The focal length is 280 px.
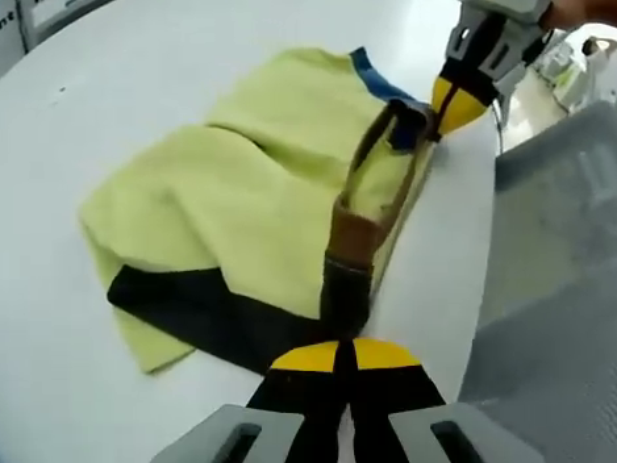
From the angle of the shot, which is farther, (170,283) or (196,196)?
(196,196)

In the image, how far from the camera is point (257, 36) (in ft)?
1.16

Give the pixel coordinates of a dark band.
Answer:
(208, 313)

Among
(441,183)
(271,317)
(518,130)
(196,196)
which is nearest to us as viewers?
(271,317)

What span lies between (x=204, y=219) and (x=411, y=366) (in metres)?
0.14

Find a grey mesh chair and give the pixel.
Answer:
(596, 293)

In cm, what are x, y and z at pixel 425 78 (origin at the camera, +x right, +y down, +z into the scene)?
(16.8, -22.8, 34.3)

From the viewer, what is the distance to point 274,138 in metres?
0.21

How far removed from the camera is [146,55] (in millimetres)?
307

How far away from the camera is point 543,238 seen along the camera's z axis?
185mm

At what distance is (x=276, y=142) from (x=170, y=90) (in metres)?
0.17

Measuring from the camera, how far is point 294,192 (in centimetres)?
19.1

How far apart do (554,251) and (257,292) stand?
0.23 metres

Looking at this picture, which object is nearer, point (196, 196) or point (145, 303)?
point (145, 303)

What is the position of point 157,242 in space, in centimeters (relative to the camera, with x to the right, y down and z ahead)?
(-9.7, 0.8, 16.0)

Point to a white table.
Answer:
(83, 95)

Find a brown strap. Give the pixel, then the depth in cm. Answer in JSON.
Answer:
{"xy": [366, 194], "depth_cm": 19.8}

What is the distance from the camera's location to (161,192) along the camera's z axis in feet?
0.58

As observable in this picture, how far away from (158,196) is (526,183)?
0.35 m

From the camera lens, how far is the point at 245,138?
0.20m

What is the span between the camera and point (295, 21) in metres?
0.40
